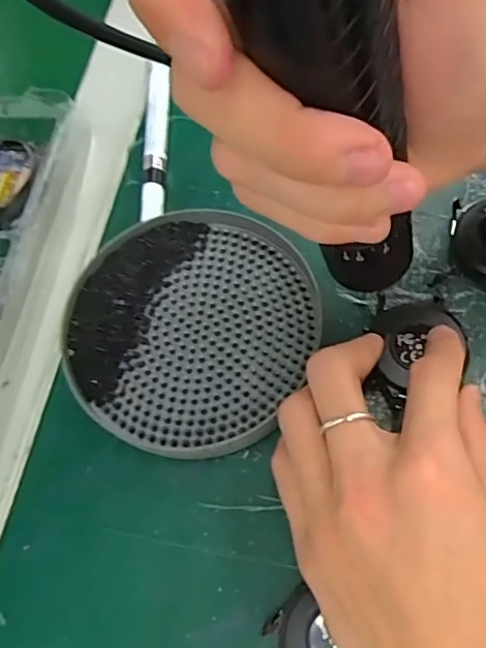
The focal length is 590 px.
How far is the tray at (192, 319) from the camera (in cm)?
26.8
